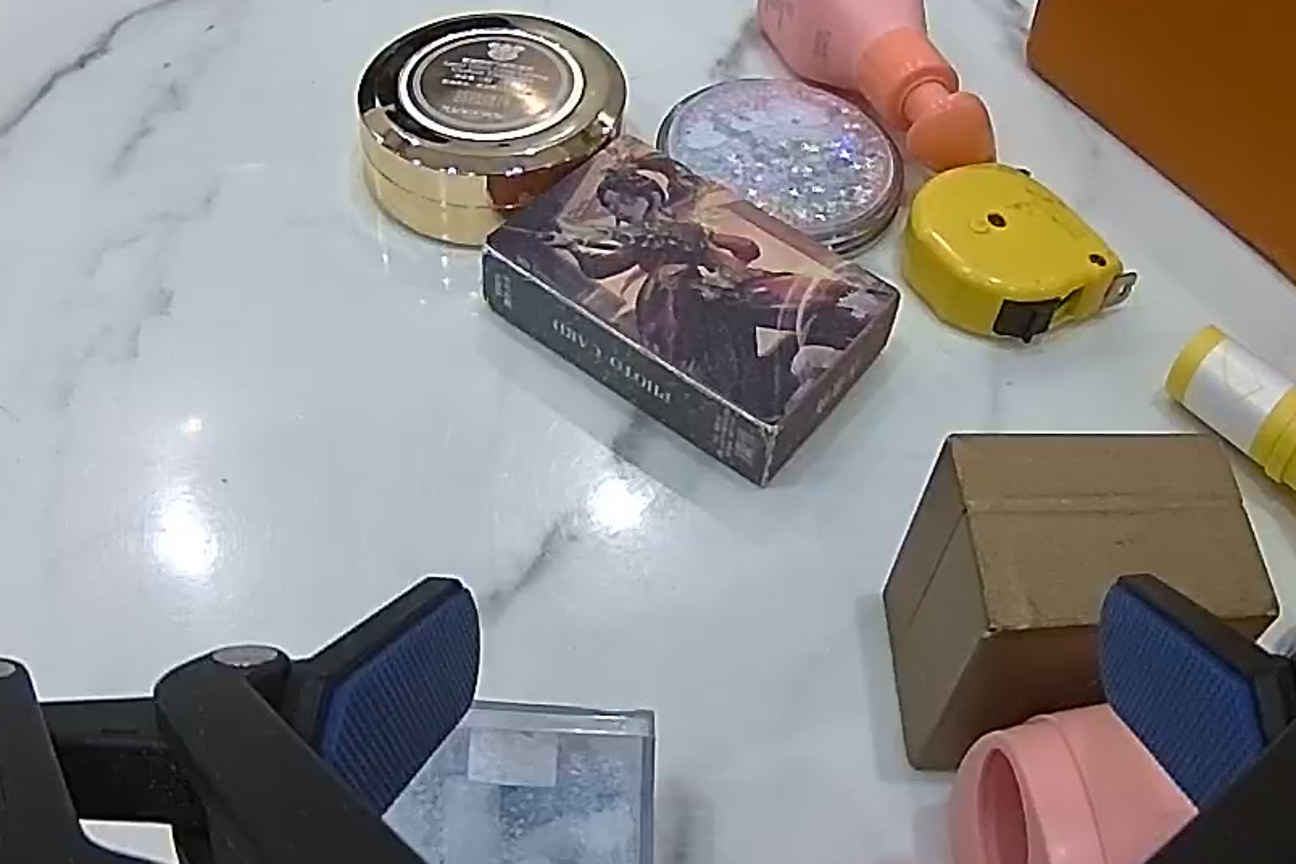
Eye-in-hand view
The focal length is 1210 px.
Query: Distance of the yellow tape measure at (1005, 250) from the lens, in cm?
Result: 30.6 cm.
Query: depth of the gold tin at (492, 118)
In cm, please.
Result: 30.2 cm.
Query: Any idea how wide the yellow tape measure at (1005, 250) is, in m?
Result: 0.053 m.
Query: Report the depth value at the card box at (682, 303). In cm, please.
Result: 27.2 cm.
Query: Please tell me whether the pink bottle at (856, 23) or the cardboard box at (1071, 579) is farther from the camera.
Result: The pink bottle.
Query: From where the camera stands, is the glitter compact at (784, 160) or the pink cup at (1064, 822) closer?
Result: The pink cup.
